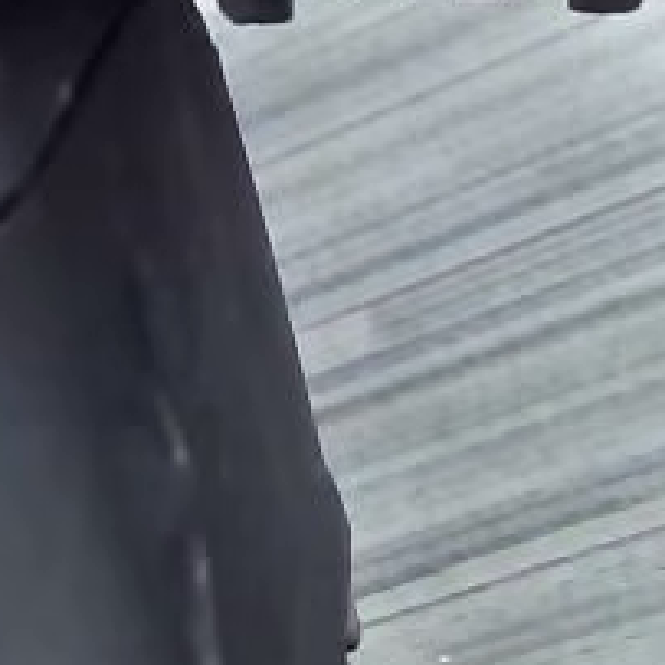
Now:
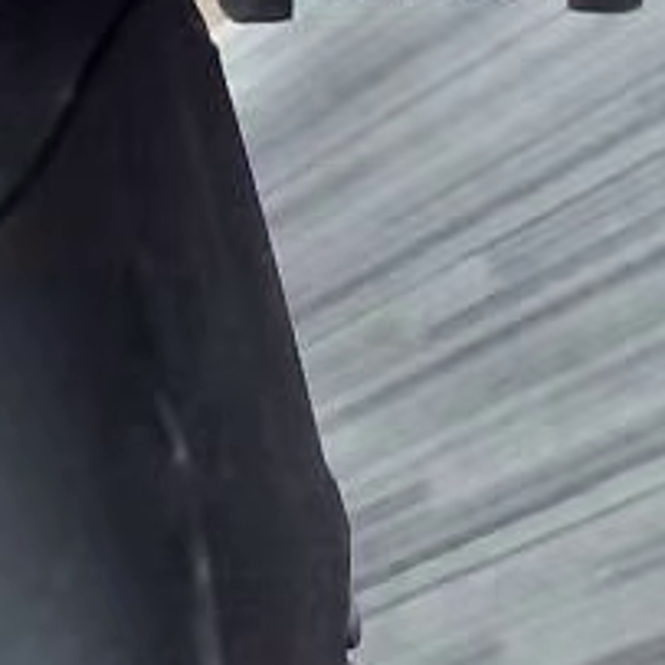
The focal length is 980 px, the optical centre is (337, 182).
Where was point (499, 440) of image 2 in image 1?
[358, 502]
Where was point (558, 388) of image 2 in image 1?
[425, 455]
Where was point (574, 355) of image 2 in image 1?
[446, 423]
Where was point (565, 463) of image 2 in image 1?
[422, 534]
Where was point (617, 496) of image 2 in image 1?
[471, 574]
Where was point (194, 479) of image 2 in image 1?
on the gripper
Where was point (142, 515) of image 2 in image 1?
on the gripper
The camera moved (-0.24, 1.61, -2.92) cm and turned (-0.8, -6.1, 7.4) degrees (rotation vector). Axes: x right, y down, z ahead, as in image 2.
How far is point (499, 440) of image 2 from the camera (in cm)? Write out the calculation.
Same point in image 1: (358, 502)
Lens distortion: small
Corrected for the turn = (358, 502) rotated by (0.8, 6.1, -7.4) degrees = (503, 478)
Parallax in y = 478 - 440 = 38 px
Pixels from centre = 478 - 182 = 296 px
Depth = (focal length * move down - pixels from centre * move ahead) / parallax = (980 * 1.61 - 296 * (-2.92)) / 38 = (1577.8 - (-864.32)) / 38 = 2442.12 / 38 = 64.3 cm
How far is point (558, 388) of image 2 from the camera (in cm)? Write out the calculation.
Same point in image 1: (425, 455)
Lens distortion: small
Corrected for the turn = (425, 455) rotated by (0.8, 6.1, -7.4) degrees = (565, 424)
Parallax in y = 424 - 388 = 36 px
Pixels from centre = 424 - 182 = 242 px
Depth = (focal length * move down - pixels from centre * move ahead) / parallax = (980 * 1.61 - 242 * (-2.92)) / 36 = (1577.8 - (-706.64)) / 36 = 2284.44 / 36 = 63.5 cm
